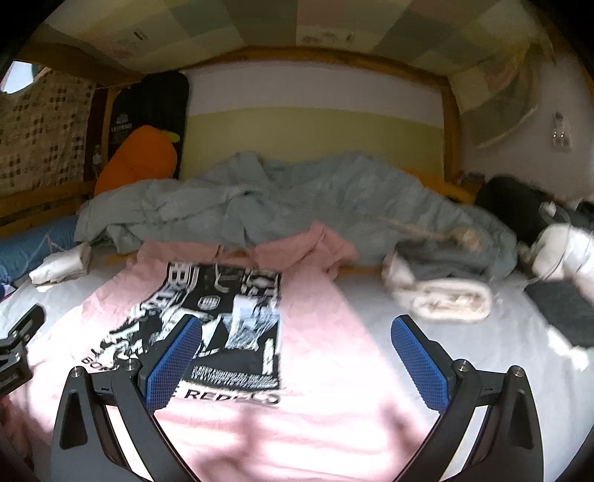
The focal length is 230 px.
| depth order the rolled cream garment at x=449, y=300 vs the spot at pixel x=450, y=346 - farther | rolled cream garment at x=449, y=300 |
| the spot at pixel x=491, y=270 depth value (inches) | 10.6 |
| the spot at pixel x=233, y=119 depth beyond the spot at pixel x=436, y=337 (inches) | 27.1 |
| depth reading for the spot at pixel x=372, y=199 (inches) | 27.2 |
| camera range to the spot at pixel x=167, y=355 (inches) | 2.9 |
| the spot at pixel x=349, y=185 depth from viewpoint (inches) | 30.0 |
